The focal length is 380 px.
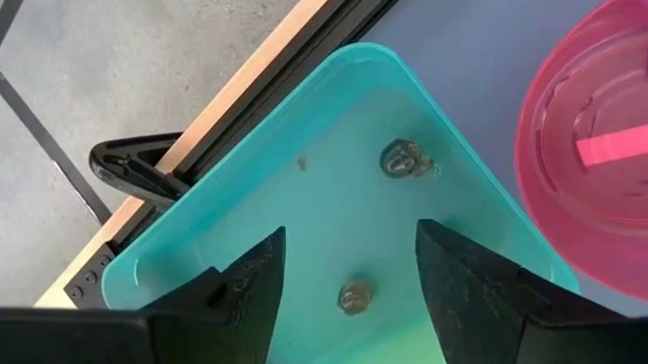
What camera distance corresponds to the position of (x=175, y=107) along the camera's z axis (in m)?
1.173

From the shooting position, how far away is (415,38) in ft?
0.614

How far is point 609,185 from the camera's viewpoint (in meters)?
0.172

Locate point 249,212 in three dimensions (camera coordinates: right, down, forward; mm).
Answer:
(-46, 19, 231)

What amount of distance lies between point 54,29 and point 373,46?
1562 millimetres

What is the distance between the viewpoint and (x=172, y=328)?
3.5 cm

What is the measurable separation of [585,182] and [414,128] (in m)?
0.081

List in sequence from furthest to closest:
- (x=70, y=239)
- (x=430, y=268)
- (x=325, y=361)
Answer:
(x=70, y=239) → (x=325, y=361) → (x=430, y=268)

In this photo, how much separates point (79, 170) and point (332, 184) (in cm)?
145.4

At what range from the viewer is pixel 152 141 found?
0.262 meters

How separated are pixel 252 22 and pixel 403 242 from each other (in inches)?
39.08

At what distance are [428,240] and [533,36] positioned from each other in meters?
0.131

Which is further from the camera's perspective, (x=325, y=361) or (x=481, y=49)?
(x=325, y=361)

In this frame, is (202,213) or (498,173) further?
(202,213)

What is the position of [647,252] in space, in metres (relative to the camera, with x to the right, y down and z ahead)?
(0.137, 0.030, 0.163)

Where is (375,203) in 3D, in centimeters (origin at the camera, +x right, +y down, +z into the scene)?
(2.8, 1.2, 20.9)

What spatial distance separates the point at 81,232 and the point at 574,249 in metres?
1.627

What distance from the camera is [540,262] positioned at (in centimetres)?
18.4

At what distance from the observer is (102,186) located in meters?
1.333

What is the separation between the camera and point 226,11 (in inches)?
41.84

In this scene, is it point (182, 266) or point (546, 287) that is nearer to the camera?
point (546, 287)

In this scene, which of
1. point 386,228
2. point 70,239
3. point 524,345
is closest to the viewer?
point 524,345

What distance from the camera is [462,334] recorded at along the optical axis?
0.264 ft
